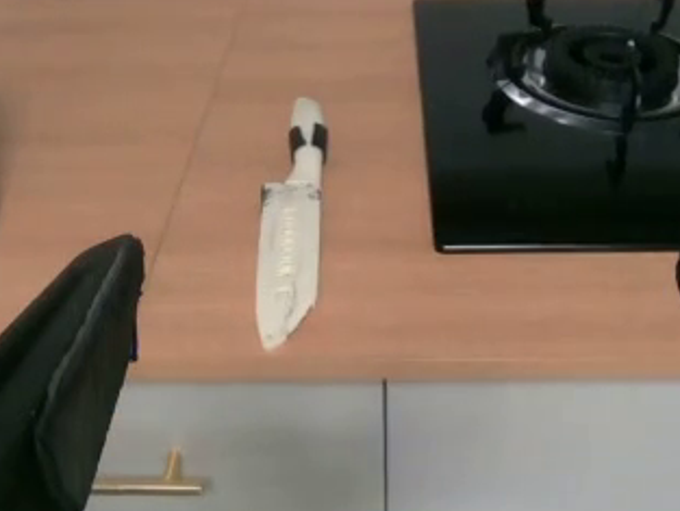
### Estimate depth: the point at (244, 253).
48.2 centimeters

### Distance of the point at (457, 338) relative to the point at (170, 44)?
47.3 centimeters

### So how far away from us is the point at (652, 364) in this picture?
39.7 centimeters

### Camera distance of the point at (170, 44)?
72.8 centimeters

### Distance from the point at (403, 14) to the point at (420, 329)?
44.5 centimeters

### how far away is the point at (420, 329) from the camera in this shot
42.4 centimeters

